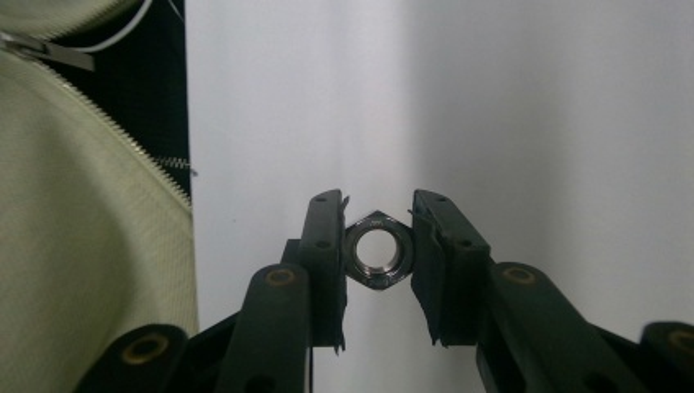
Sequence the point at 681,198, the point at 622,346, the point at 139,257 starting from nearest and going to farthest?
the point at 622,346 < the point at 681,198 < the point at 139,257

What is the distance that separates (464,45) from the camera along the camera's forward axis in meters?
0.157

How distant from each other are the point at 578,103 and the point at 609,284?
0.265 ft

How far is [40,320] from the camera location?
0.157 m

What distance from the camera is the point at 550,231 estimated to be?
0.156 metres

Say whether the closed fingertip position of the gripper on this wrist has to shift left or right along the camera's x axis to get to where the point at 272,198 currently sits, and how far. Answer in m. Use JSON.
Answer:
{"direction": "left", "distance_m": 0.042}

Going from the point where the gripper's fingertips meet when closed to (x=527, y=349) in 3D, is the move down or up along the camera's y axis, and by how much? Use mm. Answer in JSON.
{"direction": "down", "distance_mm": 17}

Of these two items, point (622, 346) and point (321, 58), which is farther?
point (321, 58)

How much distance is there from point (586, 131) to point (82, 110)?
22.7 cm

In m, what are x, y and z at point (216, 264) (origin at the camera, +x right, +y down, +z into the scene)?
(-0.058, 0.030, 0.158)

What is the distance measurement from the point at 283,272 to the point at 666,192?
0.576 ft

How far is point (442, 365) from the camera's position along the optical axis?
0.515 feet

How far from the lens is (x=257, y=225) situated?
0.158 meters

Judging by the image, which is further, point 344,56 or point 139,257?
point 139,257

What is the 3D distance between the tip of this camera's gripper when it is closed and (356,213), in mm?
45

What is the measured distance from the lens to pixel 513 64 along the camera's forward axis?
15.7 cm

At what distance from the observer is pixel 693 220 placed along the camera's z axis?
0.155 m

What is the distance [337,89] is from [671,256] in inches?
6.47

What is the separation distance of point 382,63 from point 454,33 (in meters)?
0.035

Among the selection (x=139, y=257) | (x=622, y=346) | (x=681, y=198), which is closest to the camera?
(x=622, y=346)

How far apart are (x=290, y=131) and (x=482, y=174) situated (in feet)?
0.284

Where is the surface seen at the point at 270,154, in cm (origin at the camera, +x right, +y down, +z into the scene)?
(-3.3, -1.8, 15.8)

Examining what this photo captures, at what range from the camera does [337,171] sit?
15.8 cm

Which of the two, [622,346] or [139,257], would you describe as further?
[139,257]

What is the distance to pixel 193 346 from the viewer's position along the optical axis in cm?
6.2

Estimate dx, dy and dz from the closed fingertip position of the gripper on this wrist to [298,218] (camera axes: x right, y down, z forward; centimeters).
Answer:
(-3.0, 0.3, 4.6)

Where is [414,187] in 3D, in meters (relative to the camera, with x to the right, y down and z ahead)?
(0.030, -0.004, 0.157)
